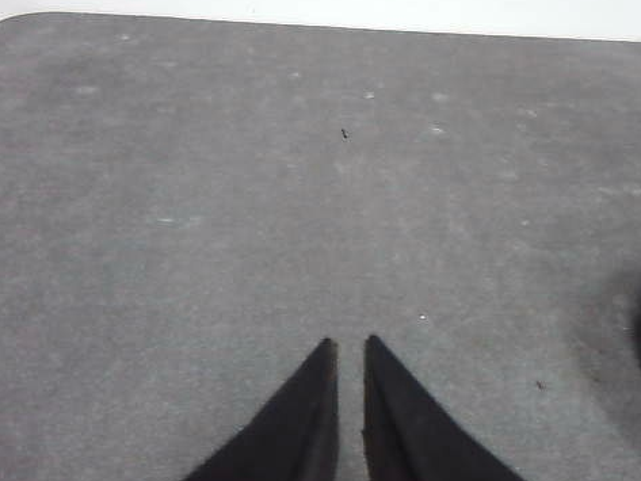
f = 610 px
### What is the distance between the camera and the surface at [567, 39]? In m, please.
Approx. 0.704 m

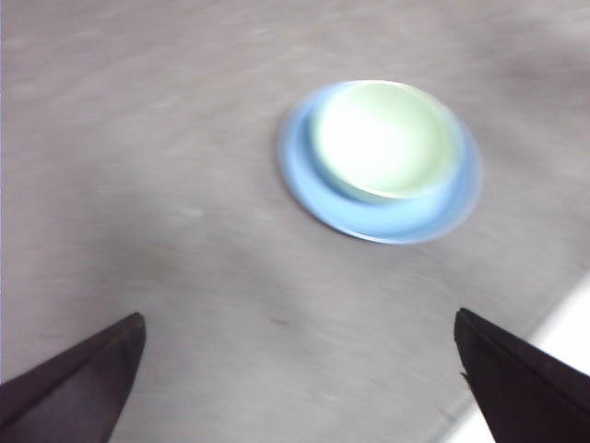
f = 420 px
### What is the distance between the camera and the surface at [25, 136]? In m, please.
Approx. 0.413 m

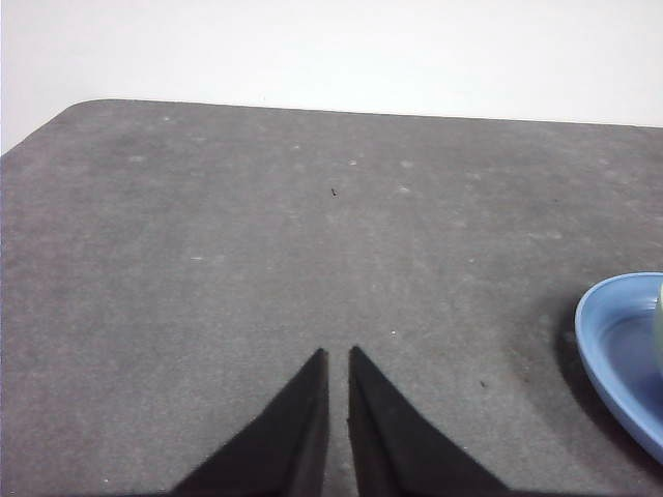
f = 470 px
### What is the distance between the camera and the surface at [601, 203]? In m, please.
Approx. 0.503 m

